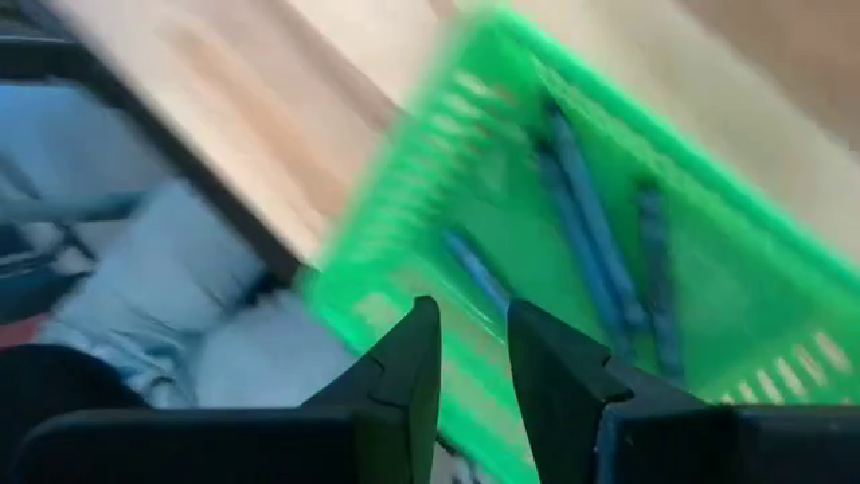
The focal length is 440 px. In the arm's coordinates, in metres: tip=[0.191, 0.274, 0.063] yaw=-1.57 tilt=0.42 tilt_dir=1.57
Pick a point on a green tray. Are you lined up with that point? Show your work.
Green tray: at (766, 288)
Spot straight below the gripper: (541, 229)
Error right in the picture ≈ 0.077 m
Error up in the picture ≈ -0.011 m
Picture right, in the arm's axes = (cos(yaw), sin(yaw)) = (cos(-1.57), sin(-1.57)) = (0.001, -1.000)
Picture up, in the arm's axes = (-sin(yaw), cos(yaw)) = (1.000, 0.001)
Move = error right × picture right + error up × picture up = 0.077 × (0.001, -1.000) + (-0.011) × (1.000, 0.001) = (-0.011, -0.077) m
Target = tip + move = (0.191, 0.274) + (-0.011, -0.077) = (0.180, 0.197) m
Distance to move = √((-0.011)² + (-0.077)²) = 0.078 m
Lined up (within 0.02 m)? 0.078 ≥ 0.02, so no
